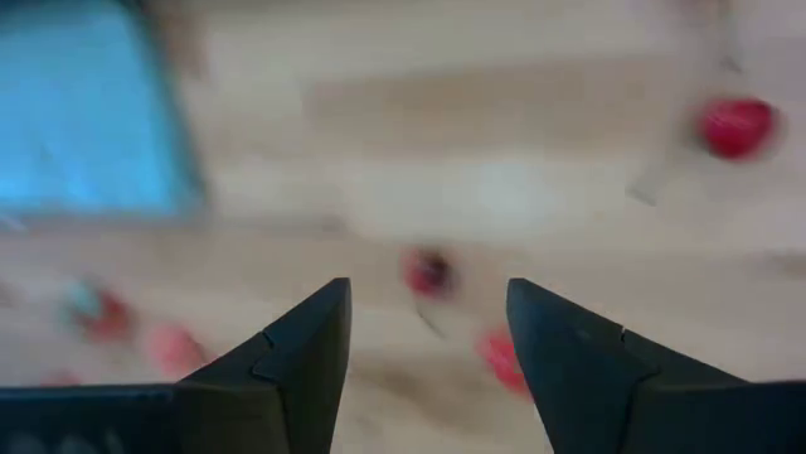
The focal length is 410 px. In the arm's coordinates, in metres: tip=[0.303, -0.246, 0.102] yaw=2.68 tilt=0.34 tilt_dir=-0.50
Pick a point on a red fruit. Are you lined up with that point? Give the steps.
Red fruit: pixel (737, 119)
Spot straight below the gripper: (494, 199)
Offset right in the picture ~ 0.088 m
Offset up in the picture ~ 0.043 m
Picture right, in the arm's axes = (cos(yaw), sin(yaw)) = (cos(2.68), sin(2.68)) = (-0.895, 0.445)
Picture up, in the arm's axes = (-sin(yaw), cos(yaw)) = (-0.445, -0.895)
Move = offset right * picture right + offset up * picture up = 0.088 * (-0.895, 0.445) + 0.043 * (-0.445, -0.895) = (-0.098, 0.001) m
Goal = tip + move = (0.303, -0.246) + (-0.098, 0.001) = (0.205, -0.245) m
Length of the move = sqrt((-0.098)**2 + 0.001**2) = 0.098 m
Lined up (within 0.02 m)? 0.098 >= 0.02, so no
